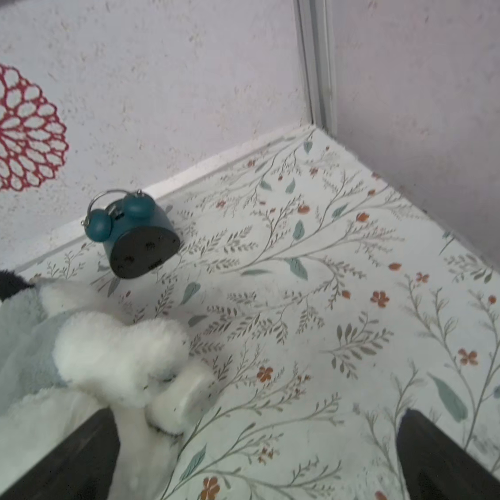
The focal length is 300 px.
### distance from fingertips to the plush dog seen at (95, 358)? (in centimetres) Number only.
14.2

### Is the separation between the teal alarm clock seen at (137, 235) and the tool tip below 41 cm? Yes or no?
yes

